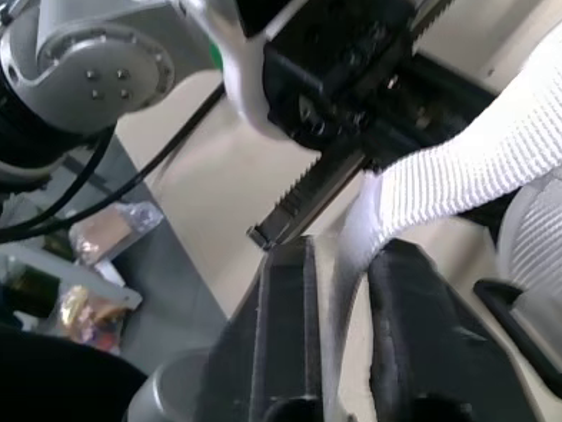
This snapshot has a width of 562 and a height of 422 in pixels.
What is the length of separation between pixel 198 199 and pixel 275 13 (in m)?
0.166

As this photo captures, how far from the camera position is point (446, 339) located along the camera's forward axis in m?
0.068

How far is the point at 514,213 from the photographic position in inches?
5.12

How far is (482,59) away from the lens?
0.702 ft

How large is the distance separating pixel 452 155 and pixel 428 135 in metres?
0.081

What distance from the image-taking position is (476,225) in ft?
0.606

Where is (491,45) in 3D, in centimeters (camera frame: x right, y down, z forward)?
(8.2, -6.5, 21.5)

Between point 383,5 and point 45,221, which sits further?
point 45,221

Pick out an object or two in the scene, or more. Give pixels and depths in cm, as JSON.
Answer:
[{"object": "white strap", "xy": [515, 160], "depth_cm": 8.0}]

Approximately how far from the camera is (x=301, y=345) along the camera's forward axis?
68 millimetres

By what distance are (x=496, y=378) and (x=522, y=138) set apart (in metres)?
0.036

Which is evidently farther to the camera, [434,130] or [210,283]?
[210,283]

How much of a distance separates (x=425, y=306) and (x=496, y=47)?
171mm

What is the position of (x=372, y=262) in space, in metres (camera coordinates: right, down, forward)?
(0.014, 0.008, 0.087)

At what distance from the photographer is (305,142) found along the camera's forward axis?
7.45 inches

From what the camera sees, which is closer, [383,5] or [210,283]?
[383,5]

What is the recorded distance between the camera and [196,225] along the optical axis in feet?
0.964

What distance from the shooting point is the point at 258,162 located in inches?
11.17
